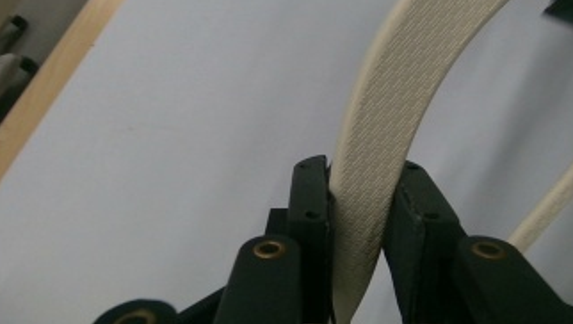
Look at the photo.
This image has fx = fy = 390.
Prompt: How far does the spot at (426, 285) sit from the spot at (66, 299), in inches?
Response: around 8.8 in

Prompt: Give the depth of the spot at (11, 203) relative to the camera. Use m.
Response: around 0.286 m

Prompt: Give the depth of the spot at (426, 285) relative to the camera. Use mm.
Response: around 73 mm

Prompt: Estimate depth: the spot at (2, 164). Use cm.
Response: around 34.6 cm

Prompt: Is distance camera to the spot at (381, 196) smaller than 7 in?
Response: yep

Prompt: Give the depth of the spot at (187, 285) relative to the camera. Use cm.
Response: around 19.6 cm

